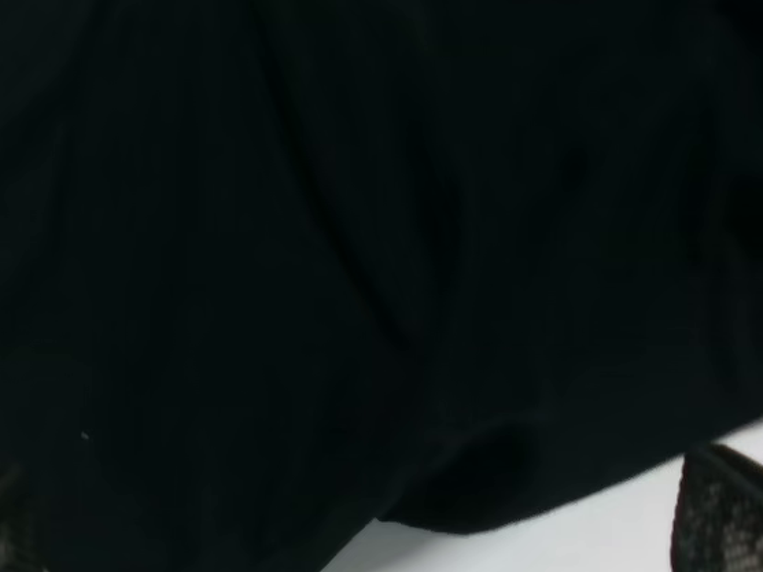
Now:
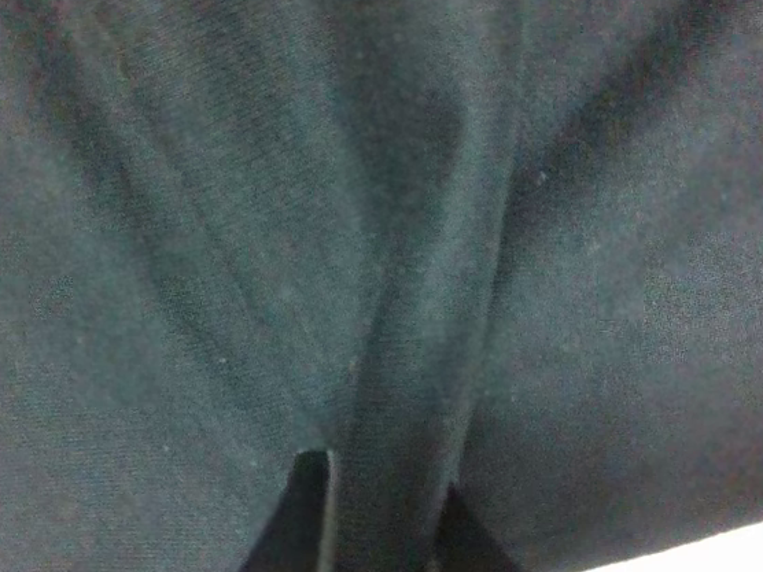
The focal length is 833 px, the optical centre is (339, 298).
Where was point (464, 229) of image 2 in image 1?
[473, 283]
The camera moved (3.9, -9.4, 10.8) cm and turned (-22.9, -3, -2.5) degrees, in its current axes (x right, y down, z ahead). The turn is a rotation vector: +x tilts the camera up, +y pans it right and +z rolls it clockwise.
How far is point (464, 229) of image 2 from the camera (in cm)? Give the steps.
In image 1: (473, 283)
Lens distortion: small
Without the rotation = (473, 283) rotated by (22.9, 3, 2.5) degrees = (542, -66)
Parallax in y = -66 - 229 = -295 px
Pixels from centre = -66 - 298 = -364 px
Depth = (focal length * move down - pixels from centre * move ahead) / parallax = (833 * (-9.4) - (-364) * 10.8) / (-295) = (-7830.2 - (-3931.2)) / (-295) = -3899 / (-295) = 13.2 cm
